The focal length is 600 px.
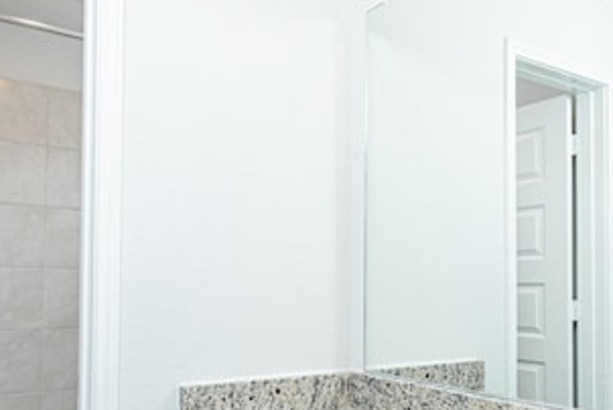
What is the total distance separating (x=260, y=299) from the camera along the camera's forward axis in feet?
5.04

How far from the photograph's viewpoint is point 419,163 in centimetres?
168

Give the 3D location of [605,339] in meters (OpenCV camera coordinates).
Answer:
(0.59, 0.27, 1.21)

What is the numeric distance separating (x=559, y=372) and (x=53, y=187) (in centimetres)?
234

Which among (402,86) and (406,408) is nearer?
(406,408)

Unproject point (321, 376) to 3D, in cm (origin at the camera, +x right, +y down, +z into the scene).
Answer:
(4, 48, 161)

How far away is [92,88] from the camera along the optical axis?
4.48 feet

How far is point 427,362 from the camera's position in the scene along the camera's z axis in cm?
153

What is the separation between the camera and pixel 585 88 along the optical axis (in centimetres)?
131

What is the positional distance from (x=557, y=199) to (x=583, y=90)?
23 centimetres

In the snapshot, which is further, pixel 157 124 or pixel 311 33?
pixel 311 33

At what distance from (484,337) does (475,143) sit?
0.49 metres

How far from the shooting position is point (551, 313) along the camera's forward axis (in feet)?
4.38

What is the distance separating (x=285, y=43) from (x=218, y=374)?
0.90 meters

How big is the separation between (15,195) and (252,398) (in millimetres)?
1771

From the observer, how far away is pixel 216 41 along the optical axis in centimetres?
156

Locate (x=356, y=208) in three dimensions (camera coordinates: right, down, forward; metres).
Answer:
(0.14, 0.02, 1.75)

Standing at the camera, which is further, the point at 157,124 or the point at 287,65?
the point at 287,65

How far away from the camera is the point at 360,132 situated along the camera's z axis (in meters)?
1.77

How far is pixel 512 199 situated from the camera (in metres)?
1.46

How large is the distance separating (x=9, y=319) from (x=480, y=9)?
225 cm
